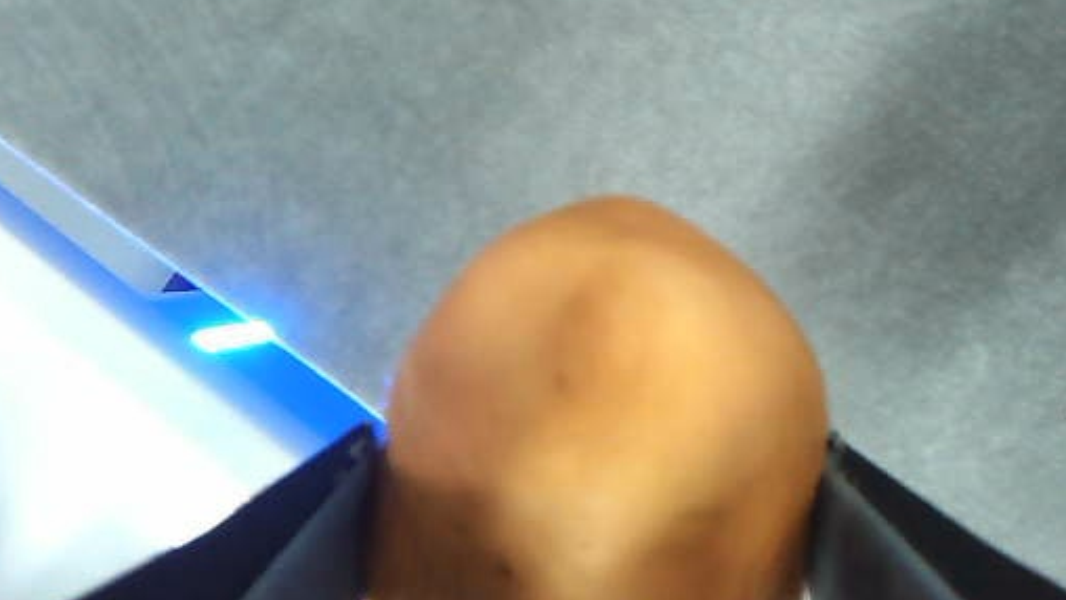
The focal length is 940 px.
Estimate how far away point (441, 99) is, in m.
0.28
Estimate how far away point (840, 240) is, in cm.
27.8
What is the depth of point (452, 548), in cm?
10.3
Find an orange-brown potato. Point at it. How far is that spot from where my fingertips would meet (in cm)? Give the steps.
Where the fingertips would meet: pixel (601, 447), depth ≈ 13.4 cm
Orange-brown potato: pixel (601, 473), depth ≈ 9.6 cm
Ahead = object depth − fingertip depth = 9.6 − 13.4 = -3.8 cm
Right of the fingertips ≈ 0.0 cm
Down from the fingertips ≈ -0.5 cm
Straight-line distance = √(ahead² + right² + down²) = √((-3.8)² + 0.0² + (-0.5)²) = 3.8 cm
